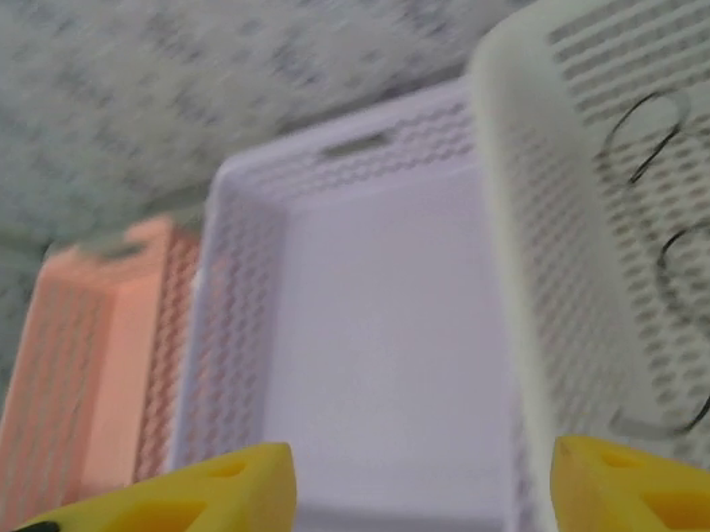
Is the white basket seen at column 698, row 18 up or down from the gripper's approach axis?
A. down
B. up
B.
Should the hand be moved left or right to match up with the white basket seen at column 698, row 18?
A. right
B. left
A.
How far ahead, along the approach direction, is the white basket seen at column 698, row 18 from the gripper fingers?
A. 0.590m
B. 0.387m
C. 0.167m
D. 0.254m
D.
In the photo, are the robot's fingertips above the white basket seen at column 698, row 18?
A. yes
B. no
B.
